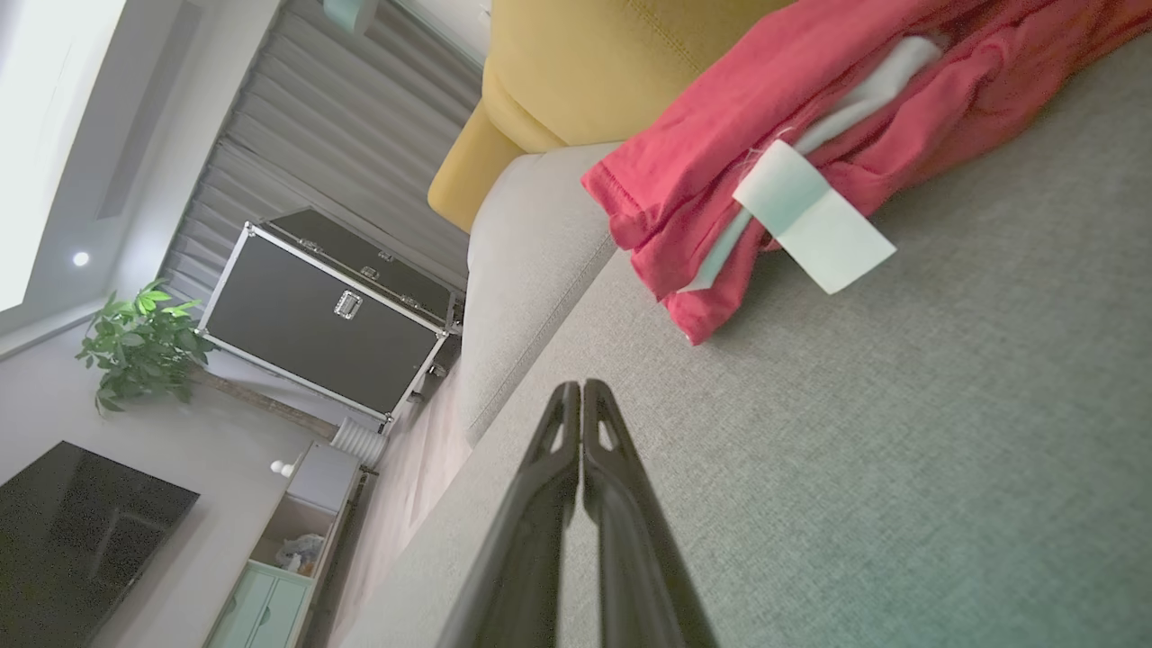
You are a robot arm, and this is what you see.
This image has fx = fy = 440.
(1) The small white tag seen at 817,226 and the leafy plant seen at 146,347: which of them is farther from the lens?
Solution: The leafy plant
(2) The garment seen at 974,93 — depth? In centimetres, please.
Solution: 14.2 cm
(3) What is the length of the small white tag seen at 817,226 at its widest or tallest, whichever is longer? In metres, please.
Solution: 0.056 m
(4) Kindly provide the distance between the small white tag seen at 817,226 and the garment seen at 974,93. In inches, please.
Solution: 2.5 in
